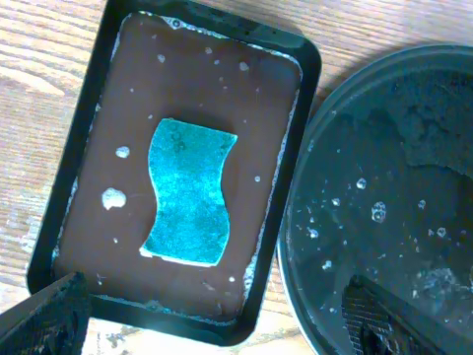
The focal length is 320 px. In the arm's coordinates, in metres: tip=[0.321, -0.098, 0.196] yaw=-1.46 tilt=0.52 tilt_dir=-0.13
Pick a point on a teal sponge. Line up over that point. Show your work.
Teal sponge: at (187, 192)
Spot straight below the gripper: (188, 227)
Error right in the picture ~ -0.002 m
Error up in the picture ~ 0.030 m
Picture right, in the arm's axes = (cos(yaw), sin(yaw)) = (cos(-1.46), sin(-1.46)) = (0.111, -0.994)
Picture up, in the arm's axes = (-sin(yaw), cos(yaw)) = (0.994, 0.111)
Move = error right * picture right + error up * picture up = -0.002 * (0.111, -0.994) + 0.030 * (0.994, 0.111) = (0.030, 0.005) m
Target = tip + move = (0.321, -0.098) + (0.030, 0.005) = (0.351, -0.093) m
Length of the move = sqrt(0.030**2 + 0.005**2) = 0.030 m
Lined up to begin with (within 0.02 m)? 0.030 >= 0.02, so no
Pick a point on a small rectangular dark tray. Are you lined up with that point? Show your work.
Small rectangular dark tray: at (88, 177)
Spot straight below the gripper: (188, 227)
Error right in the picture ~ -0.088 m
Error up in the picture ~ 0.043 m
Picture right, in the arm's axes = (cos(yaw), sin(yaw)) = (cos(-1.46), sin(-1.46)) = (0.111, -0.994)
Picture up, in the arm's axes = (-sin(yaw), cos(yaw)) = (0.994, 0.111)
Move = error right * picture right + error up * picture up = -0.088 * (0.111, -0.994) + 0.043 * (0.994, 0.111) = (0.033, 0.092) m
Target = tip + move = (0.321, -0.098) + (0.033, 0.092) = (0.354, -0.006) m
Length of the move = sqrt(0.033**2 + 0.092**2) = 0.098 m
Lined up (within 0.02 m)? 0.098 >= 0.02, so no
